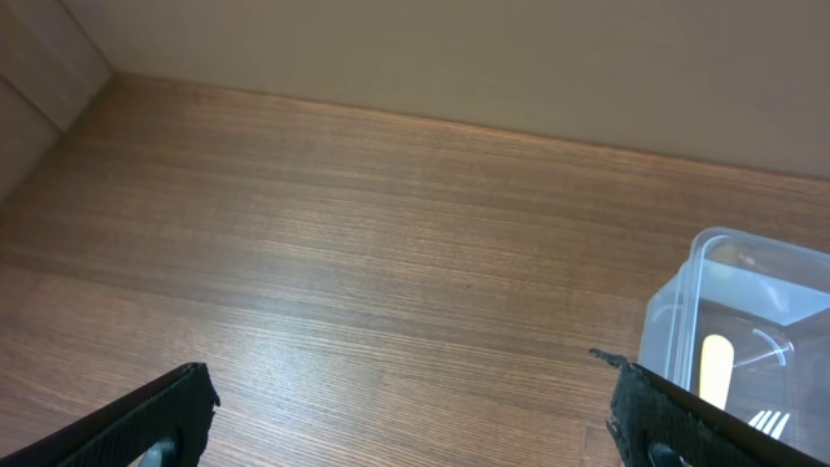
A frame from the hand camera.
Q: Based on this wrist cam shot, is the container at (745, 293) left of where the TCP is now? Reply YES or NO.
A: NO
Q: I'd like to know the vertical offset, gripper frame, from my fingers' line to the fork. (in inches)
A: down by 7.6 inches
Q: Depth estimate for the fork, please. (in inches)
A: 12.4 inches
